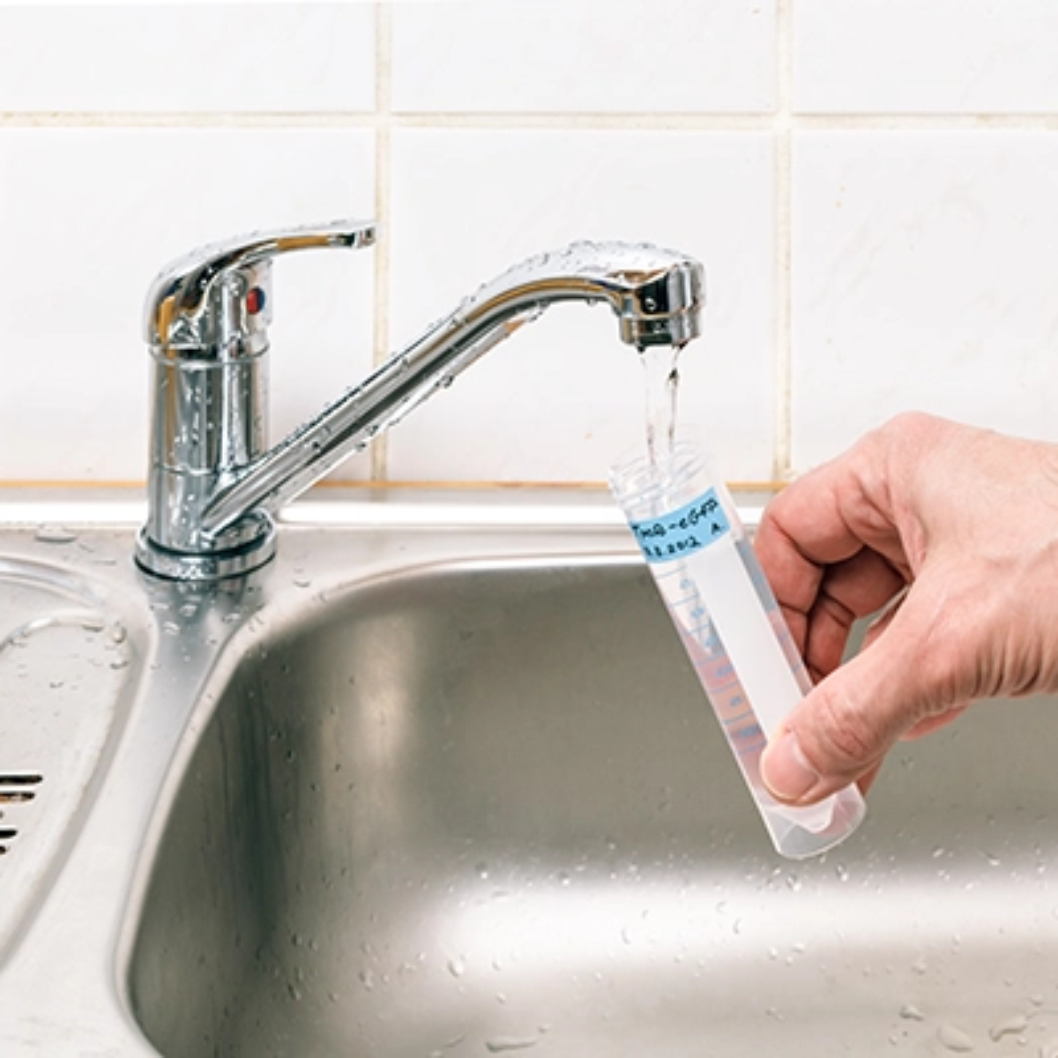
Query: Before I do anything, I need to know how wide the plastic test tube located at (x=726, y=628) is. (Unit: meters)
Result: The breadth of the plastic test tube located at (x=726, y=628) is about 0.027 m.
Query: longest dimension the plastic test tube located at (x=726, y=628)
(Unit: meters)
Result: The object referred to as the plastic test tube located at (x=726, y=628) is roughly 0.119 m long.
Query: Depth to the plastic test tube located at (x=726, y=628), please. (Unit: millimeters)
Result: The z-distance from the camera to the plastic test tube located at (x=726, y=628) is 715 mm.
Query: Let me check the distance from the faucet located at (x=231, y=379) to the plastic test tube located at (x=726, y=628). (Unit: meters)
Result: Measured point to point, the faucet located at (x=231, y=379) and the plastic test tube located at (x=726, y=628) are 0.222 m apart.
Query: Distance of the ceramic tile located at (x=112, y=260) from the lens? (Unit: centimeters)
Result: From the viewpoint of this photo, the ceramic tile located at (x=112, y=260) is 93.7 cm away.
